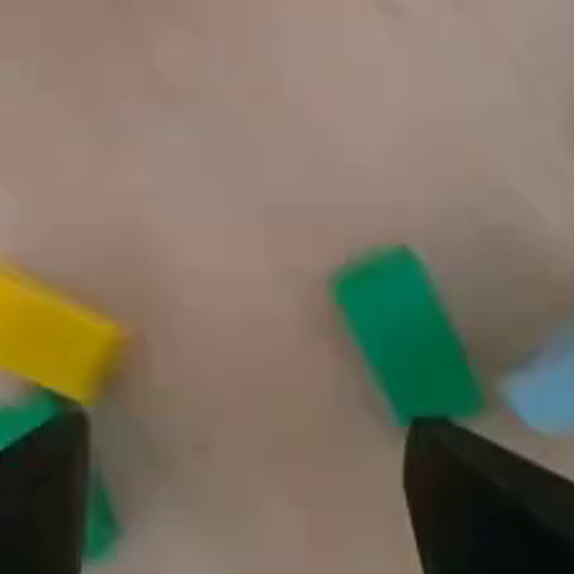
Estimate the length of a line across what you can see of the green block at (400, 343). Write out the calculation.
Real size ≈ 1.7 cm
Edge pixels: (365, 361), (447, 321)
Size in the image = √((447 − 365)² + (361 − 321)²) = 91 px
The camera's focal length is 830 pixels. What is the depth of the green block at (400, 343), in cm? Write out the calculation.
Depth = focal length × real size ÷ size in the image = 830 × 1.7 ÷ 91 = 15.5 cm
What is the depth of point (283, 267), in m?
0.180
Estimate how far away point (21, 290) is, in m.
0.167
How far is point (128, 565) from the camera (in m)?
0.187
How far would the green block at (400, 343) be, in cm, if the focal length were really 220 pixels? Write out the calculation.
Depth = focal length × real size ÷ size in the image = 220 × 1.7 ÷ 91 = 4.1 cm
